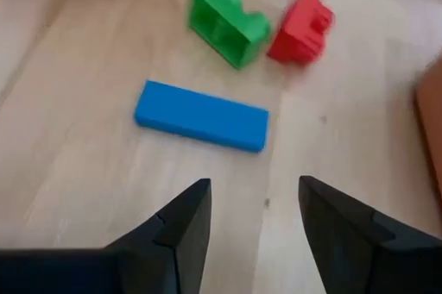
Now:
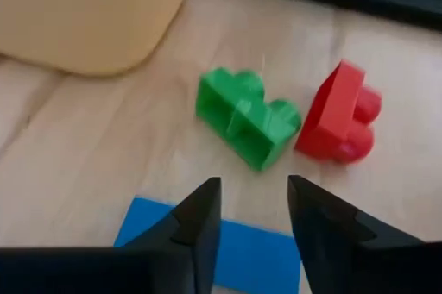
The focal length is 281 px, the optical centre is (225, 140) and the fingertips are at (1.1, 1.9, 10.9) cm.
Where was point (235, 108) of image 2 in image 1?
[220, 15]
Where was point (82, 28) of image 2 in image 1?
out of view
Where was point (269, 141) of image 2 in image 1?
[246, 40]
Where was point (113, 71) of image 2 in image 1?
out of view
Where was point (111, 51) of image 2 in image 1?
out of view
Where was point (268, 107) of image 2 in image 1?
[246, 15]
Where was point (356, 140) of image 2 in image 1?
[312, 43]
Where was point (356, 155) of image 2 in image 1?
[312, 54]
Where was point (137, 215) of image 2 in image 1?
[150, 96]
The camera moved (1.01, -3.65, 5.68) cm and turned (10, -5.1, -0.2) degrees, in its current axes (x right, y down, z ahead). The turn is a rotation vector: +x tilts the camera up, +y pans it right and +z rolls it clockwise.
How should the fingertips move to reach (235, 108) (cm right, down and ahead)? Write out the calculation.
Match in image 1: (220, 15)
Lens distortion: small
Without the rotation = (220, 15) rotated by (-10, 5.1, 0.2) degrees = (245, 70)
Disparity in y = 70 - 108 = -38 px
Pixels from centre = 70 - 140 = -70 px
Depth = (focal length × move down - pixels from centre × move ahead) / disparity = (281 × (-3.65) - (-70) × 5.68) / (-38) = (-1025.65 - (-397.6)) / (-38) = -628.05 / (-38) = 16.5 cm
Right of the camera = (x - centre x) × depth / focal length = (235 - 225) × 16.5 / 281 = 0.6 cm
Down from the camera = (y - centre y) × depth / focal length = (108 - 140) × 16.5 / 281 = -1.9 cm
Offset = (right, down, depth) - fingertips = (0.6, -1.9, 16.5) - (1.1, 1.9, 10.9) = (-0.5, -3.8, 5.6) cm
Is that point where the fingertips would close? no
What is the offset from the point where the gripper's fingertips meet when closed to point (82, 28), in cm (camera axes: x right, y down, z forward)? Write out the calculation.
Match in image 1: out of view, so can't triangulate
Depth by eye ≈ 20.9 cm
Right of the camera ≈ -10.8 cm
Down from the camera ≈ -8.4 cm
Offset = (right, down, depth) - fingertips = (-10.8, -8.4, 20.9) - (1.1, 1.9, 10.9) = (-11.9, -10.3, 10.0) cm
Is that point where the fingertips would close? no
